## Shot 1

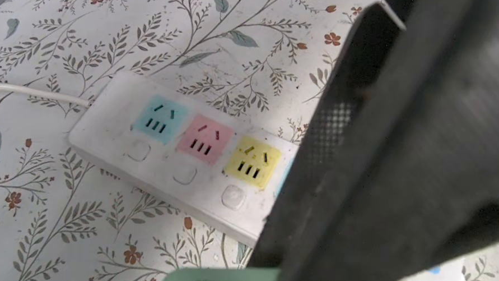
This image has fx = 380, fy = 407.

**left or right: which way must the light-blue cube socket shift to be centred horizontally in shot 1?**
Right.

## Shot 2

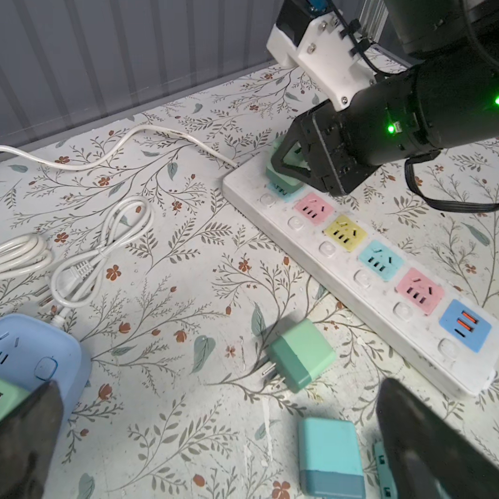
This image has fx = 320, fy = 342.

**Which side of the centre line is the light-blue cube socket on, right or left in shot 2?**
Right.

